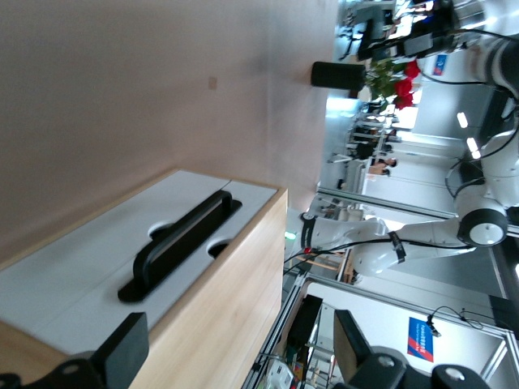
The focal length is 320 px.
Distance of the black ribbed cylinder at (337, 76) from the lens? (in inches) Somewhere near 46.2 in.
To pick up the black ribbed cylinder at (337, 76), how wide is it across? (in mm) About 88 mm, judging by the image.
